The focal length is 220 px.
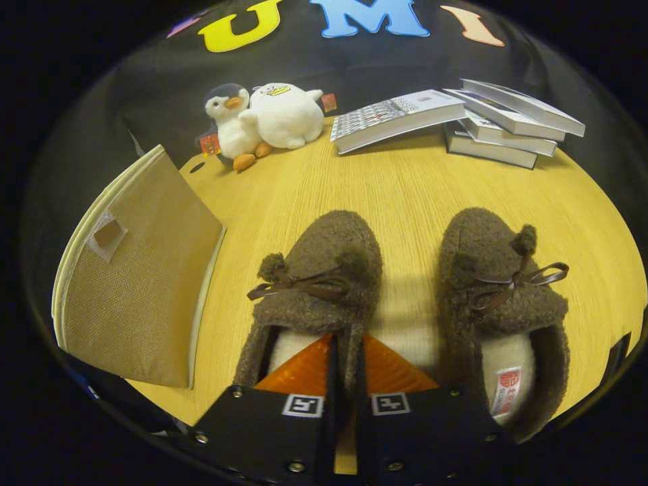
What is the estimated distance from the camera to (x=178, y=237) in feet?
0.705

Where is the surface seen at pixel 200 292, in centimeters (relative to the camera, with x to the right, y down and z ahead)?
(-15.5, 6.7, 23.7)

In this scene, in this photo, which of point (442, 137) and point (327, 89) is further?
point (327, 89)

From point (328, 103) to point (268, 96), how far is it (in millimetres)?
143

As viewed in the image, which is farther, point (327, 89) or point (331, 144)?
point (327, 89)

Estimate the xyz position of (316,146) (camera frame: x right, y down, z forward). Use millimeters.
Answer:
(-19, -218, 402)

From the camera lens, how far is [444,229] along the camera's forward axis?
0.718 feet

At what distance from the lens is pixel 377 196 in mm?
274

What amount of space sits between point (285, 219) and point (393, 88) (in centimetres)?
62.6

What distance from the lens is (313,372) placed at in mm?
91

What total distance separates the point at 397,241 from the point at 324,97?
16.51 inches

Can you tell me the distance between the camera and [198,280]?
24.0 centimetres

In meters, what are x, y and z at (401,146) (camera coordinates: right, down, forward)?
(0.128, -0.193, 0.333)

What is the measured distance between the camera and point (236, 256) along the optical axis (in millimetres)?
273

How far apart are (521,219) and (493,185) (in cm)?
7.3

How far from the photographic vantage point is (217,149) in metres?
0.382

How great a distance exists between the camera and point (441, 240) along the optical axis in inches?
8.33

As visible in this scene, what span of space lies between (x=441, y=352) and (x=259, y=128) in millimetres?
489

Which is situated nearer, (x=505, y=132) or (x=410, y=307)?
(x=410, y=307)

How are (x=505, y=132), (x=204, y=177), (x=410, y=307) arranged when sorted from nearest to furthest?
1. (x=410, y=307)
2. (x=505, y=132)
3. (x=204, y=177)

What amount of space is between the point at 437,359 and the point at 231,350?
0.202 metres

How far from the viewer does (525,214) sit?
19.4 centimetres

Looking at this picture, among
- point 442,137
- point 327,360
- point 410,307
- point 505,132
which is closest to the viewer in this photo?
point 327,360
